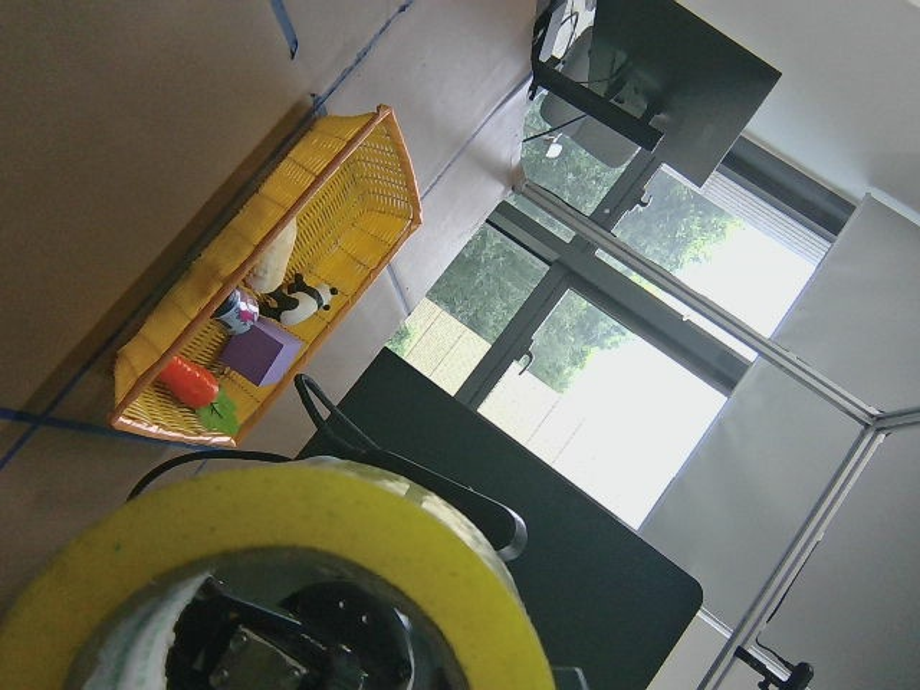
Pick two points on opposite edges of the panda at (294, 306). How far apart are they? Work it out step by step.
Real size ≈ 5.9 cm
Edges: (286, 325), (306, 282)
Size in the image = sqrt((306 - 286)^2 + (325 - 282)^2) = 47 px
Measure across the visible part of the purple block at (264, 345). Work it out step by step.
Real size ≈ 7.5 cm
Edges: (244, 375), (279, 324)
Size in the image = sqrt((279 - 244)^2 + (375 - 324)^2) = 62 px
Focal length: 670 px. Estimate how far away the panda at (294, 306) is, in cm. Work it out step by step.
Distance = focal length * real size / size in the image = 670 * 5.9 / 47 = 84.1 cm
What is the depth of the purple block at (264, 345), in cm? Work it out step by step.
Distance = focal length * real size / size in the image = 670 * 7.5 / 62 = 81.0 cm
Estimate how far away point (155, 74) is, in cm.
47.7
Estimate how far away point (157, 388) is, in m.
0.726
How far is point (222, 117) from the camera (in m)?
0.565
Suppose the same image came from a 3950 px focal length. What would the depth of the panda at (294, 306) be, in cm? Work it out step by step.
Distance = focal length * real size / size in the image = 3950 * 5.9 / 47 = 495.9 cm
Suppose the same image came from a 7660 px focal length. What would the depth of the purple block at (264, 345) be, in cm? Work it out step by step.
Distance = focal length * real size / size in the image = 7660 * 7.5 / 62 = 926.6 cm
